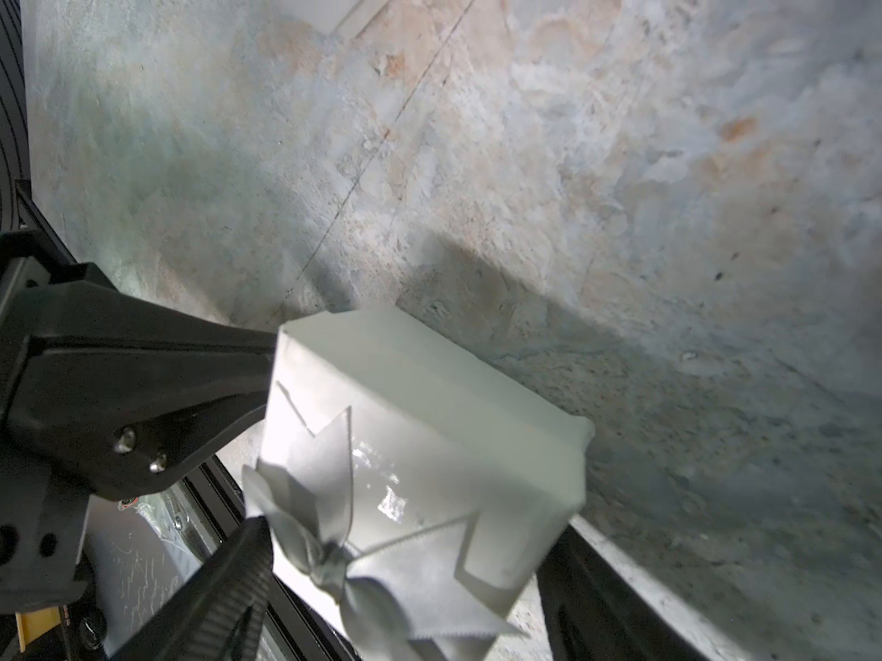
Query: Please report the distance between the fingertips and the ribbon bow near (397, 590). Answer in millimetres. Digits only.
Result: 11
